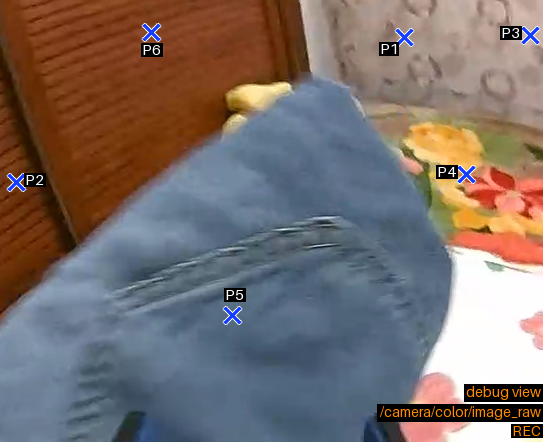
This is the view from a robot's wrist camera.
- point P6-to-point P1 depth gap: 38.1 inches
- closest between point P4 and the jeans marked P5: the jeans marked P5
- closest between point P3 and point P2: point P2
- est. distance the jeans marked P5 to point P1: 75.3 inches
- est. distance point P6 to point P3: 54.5 inches
